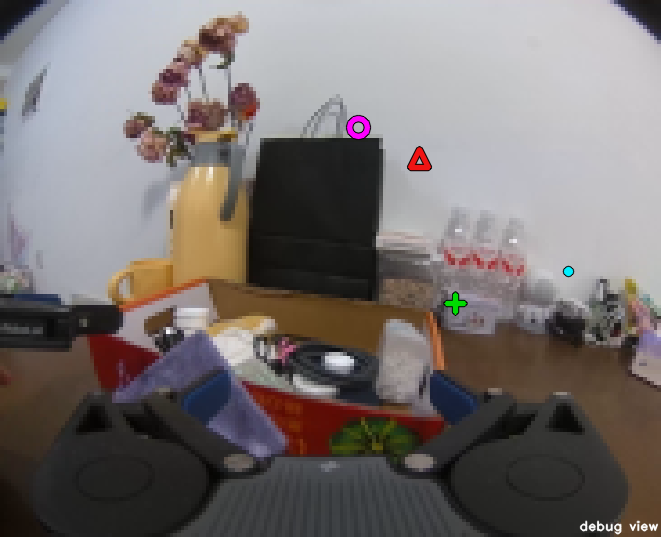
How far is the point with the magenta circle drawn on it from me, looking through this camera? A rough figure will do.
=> Roughly 600 millimeters
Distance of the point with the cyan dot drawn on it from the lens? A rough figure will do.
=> Roughly 555 millimeters
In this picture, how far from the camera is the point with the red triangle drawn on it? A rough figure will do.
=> Roughly 586 millimeters
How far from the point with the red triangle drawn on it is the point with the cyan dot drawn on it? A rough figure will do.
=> Roughly 432 millimeters
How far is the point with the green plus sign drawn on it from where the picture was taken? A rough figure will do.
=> Roughly 510 millimeters
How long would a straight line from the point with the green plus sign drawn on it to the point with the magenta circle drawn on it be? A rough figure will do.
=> Roughly 424 millimeters
